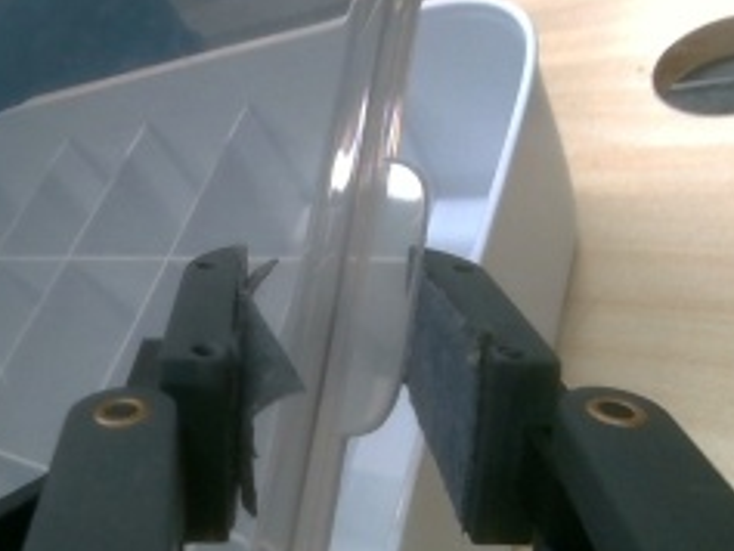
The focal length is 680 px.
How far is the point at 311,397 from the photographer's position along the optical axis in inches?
3.28

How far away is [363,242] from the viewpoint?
0.089 meters

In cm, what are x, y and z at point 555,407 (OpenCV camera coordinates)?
(1.9, 1.4, 7.5)

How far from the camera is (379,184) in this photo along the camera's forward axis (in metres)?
0.091

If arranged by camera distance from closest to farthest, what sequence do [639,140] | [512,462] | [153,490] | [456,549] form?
[153,490] < [512,462] < [456,549] < [639,140]

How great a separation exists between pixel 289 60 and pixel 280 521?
14.5 centimetres

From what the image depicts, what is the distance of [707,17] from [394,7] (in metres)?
0.218

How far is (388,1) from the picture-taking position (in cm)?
9.7

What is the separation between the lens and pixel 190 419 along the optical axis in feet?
0.237

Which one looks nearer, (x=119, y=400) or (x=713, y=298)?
(x=119, y=400)

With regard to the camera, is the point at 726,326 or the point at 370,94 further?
the point at 726,326

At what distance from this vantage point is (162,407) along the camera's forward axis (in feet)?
0.222

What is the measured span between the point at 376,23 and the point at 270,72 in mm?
105

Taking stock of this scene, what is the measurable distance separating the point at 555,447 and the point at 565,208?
0.155 m

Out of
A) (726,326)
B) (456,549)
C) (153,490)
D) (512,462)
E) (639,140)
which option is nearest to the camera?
(153,490)

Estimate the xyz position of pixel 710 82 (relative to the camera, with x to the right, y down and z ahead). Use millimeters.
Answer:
(126, -73, 270)

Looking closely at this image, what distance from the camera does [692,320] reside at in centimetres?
20.7

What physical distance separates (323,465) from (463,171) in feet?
0.618

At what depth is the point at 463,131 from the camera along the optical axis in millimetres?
240

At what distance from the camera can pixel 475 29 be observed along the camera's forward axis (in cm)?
20.5

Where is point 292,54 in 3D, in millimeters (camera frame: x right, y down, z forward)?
(-22, -64, 191)

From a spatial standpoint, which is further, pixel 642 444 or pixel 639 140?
pixel 639 140
